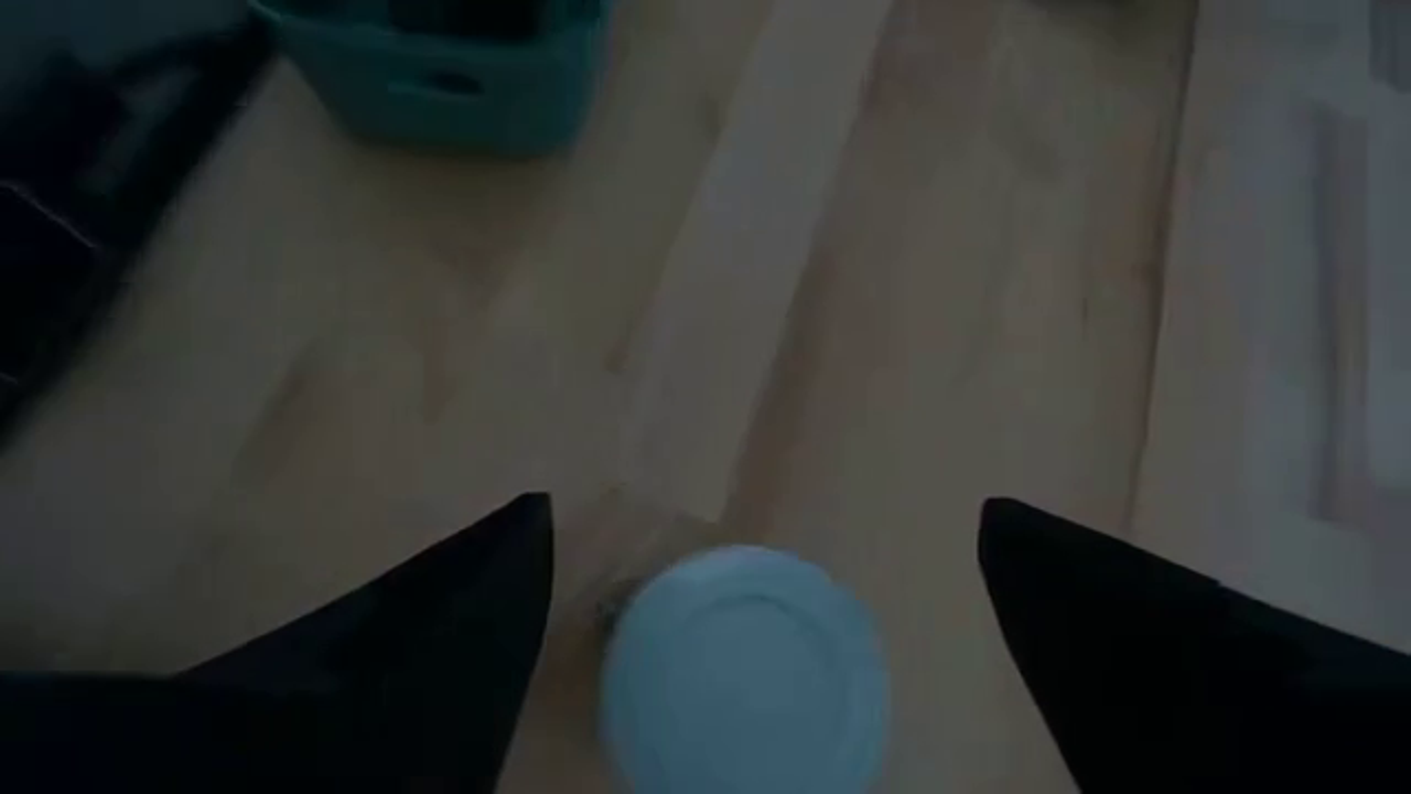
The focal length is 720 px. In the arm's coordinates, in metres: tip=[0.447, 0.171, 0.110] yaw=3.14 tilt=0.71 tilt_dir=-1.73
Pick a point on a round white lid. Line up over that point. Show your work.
Round white lid: at (746, 704)
Where the gripper would land: (769, 530)
Error right in the picture ≈ -0.004 m
Error up in the picture ≈ -0.026 m
Picture right, in the arm's axes = (cos(yaw), sin(yaw)) = (cos(3.14), sin(3.14)) = (-1.000, 0.002)
Picture up, in the arm's axes = (-sin(yaw), cos(yaw)) = (-0.002, -1.000)
Move = error right × picture right + error up × picture up = -0.004 × (-1.000, 0.002) + (-0.026) × (-0.002, -1.000) = (0.004, 0.026) m
New position = tip + move = (0.447, 0.171) + (0.004, 0.026) = (0.451, 0.197) m
Distance to move = √(0.004² + 0.026²) = 0.026 m
Already lined up (within 0.02 m)? 0.026 ≥ 0.02, so no
